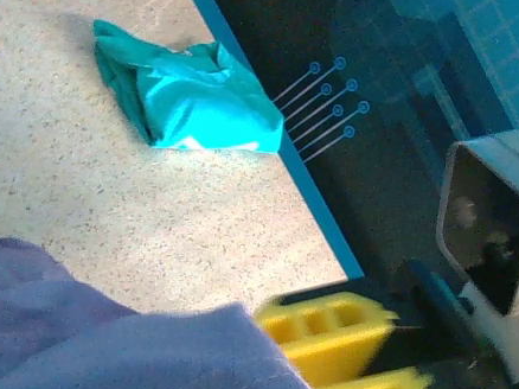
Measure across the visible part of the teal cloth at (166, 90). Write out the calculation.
Real size ≈ 23.1 cm
Endpoints: (102, 78), (280, 112)
Apparent size = √((280 - 102)² + (112 - 78)²) = 181 px
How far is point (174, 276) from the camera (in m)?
0.48
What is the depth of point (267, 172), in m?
0.67
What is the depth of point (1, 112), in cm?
40.8
